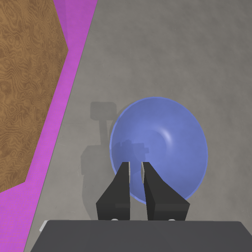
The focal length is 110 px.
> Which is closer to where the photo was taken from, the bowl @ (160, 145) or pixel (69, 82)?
the bowl @ (160, 145)
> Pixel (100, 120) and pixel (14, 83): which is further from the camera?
pixel (14, 83)
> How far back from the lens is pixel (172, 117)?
24.9 centimetres
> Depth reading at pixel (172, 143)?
26.2 centimetres
